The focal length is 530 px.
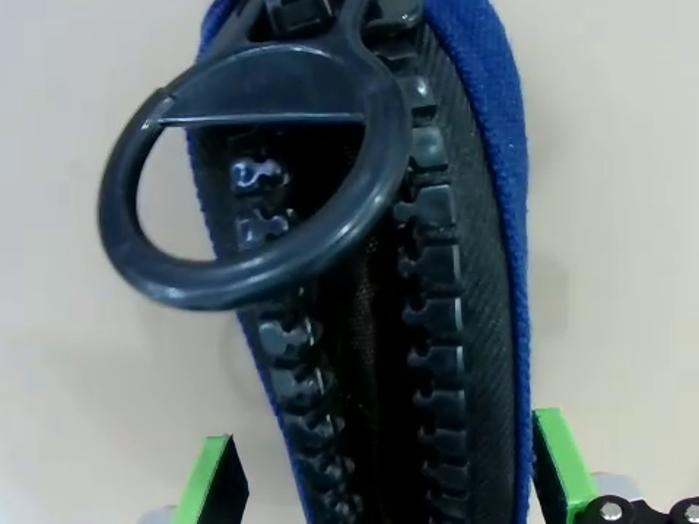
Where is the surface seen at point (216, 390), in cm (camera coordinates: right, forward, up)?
(-5.2, 19.7, -5.0)

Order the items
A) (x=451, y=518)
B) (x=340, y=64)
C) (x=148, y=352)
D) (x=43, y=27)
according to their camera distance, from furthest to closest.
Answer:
(x=148, y=352) → (x=43, y=27) → (x=451, y=518) → (x=340, y=64)

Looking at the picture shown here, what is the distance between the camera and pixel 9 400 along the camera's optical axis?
7.98 inches

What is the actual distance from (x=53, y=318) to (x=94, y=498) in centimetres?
10.2

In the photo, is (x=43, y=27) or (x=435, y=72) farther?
(x=43, y=27)

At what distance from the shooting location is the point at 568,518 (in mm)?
94

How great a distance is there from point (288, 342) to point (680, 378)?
197mm

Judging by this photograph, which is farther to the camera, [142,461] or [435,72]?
[142,461]

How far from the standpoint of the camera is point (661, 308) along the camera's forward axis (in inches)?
7.24

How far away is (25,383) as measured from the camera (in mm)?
199

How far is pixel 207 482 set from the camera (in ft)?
0.382

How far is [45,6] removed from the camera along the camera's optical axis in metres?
0.145

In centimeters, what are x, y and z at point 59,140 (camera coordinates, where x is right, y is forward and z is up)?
(-10.2, 16.2, 4.3)

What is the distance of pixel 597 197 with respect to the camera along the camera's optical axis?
168mm

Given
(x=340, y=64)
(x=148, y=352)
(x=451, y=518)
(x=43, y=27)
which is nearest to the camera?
(x=340, y=64)

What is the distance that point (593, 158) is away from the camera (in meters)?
0.163

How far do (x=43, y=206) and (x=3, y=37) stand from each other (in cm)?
6.5

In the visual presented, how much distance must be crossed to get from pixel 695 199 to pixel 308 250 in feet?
0.555

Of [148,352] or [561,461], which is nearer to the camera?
[561,461]

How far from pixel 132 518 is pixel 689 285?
0.913 ft

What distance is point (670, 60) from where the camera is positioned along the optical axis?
5.88 inches

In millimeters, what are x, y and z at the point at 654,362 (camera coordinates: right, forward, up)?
(128, 193, -42)

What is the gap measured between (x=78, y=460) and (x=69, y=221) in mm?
119
